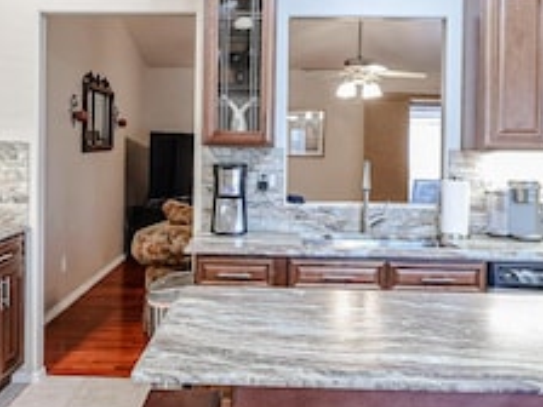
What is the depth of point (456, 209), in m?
3.72
